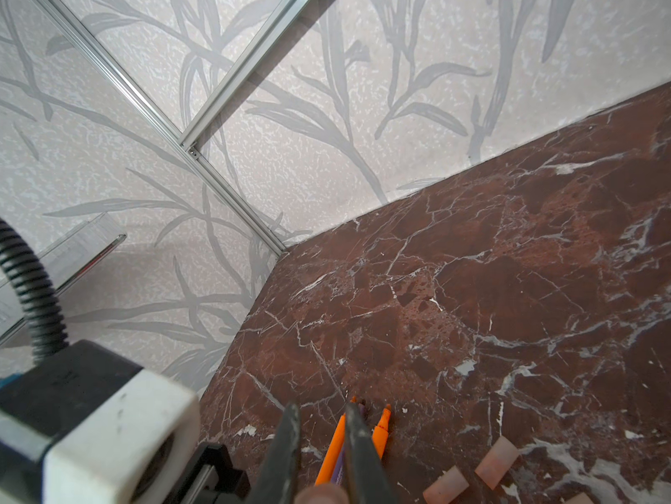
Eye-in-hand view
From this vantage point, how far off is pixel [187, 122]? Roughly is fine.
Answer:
It's about 709 millimeters away.
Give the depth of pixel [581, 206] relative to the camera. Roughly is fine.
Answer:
Roughly 350 millimeters from the viewpoint.
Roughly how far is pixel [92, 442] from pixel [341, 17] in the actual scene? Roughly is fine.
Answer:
Just about 593 millimeters.
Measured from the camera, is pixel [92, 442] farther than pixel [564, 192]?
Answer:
No
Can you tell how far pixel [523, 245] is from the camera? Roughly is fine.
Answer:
362 millimeters or so.
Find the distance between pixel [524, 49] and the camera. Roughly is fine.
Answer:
Estimated at 449 millimeters.
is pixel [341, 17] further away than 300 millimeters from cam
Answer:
Yes
